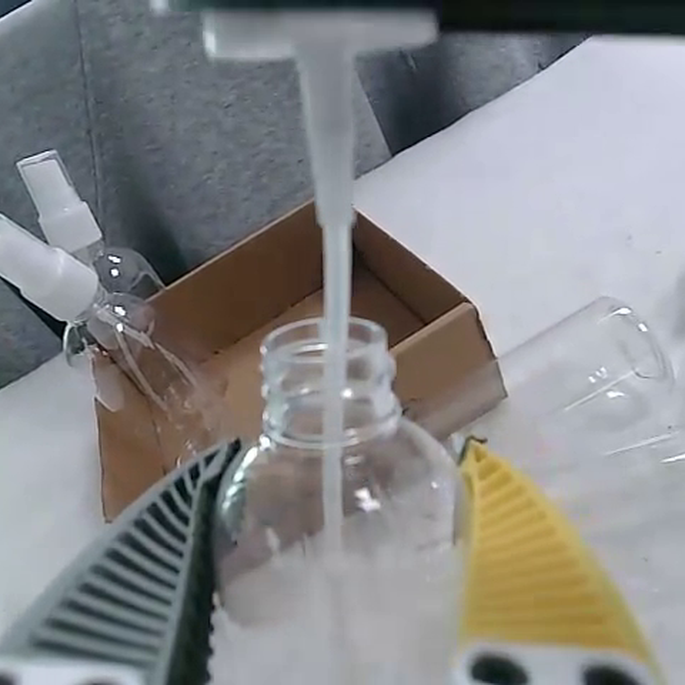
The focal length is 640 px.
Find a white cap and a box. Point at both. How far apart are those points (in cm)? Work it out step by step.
White cap: pixel (59, 284), depth ≈ 23.9 cm
Box: pixel (263, 286), depth ≈ 36.5 cm
Gap in the image plane ≈ 6.8 cm
Depth gap = 36.5 − 23.9 = 12.6 cm
Total distance = √(gap in the image plane² + depth gap²) = √(6.8² + 12.6²) = 14.3 cm
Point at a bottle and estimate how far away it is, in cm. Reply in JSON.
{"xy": [69, 224], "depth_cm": 28.0}
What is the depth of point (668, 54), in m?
0.41
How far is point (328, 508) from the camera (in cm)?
9.7
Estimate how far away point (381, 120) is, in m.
0.49
